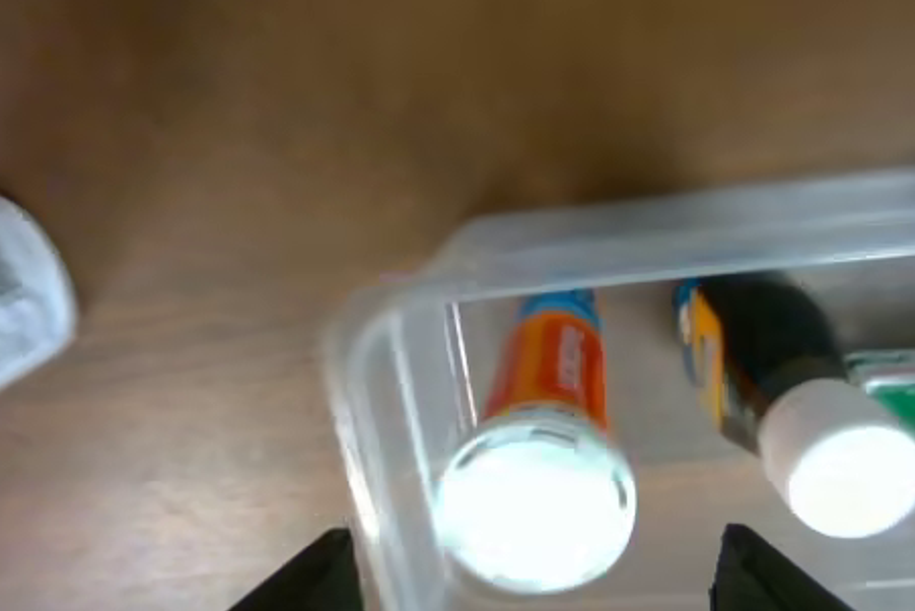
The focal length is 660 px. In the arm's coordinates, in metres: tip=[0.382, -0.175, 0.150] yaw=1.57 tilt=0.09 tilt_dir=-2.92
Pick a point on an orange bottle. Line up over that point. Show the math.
Orange bottle: at (532, 494)
Spot straight below the gripper: (540, 488)
Error right in the image ≈ -0.001 m
Error up in the image ≈ -0.002 m
Image right, in the arm's axes = (cos(yaw), sin(yaw)) = (cos(1.57), sin(1.57)) = (0.001, 1.000)
Image up, in the arm's axes = (-sin(yaw), cos(yaw)) = (-1.000, 0.001)
Move = error right × image right + error up × image up = -0.001 × (0.001, 1.000) + (-0.002) × (-1.000, 0.001) = (0.002, -0.001) m
Goal = tip + move = (0.382, -0.175) + (0.002, -0.001) = (0.384, -0.176) m
Distance to move = √(0.002² + (-0.001)²) = 0.002 m
Lined up to begin with (within 0.02 m)? 0.002 < 0.02, so yes
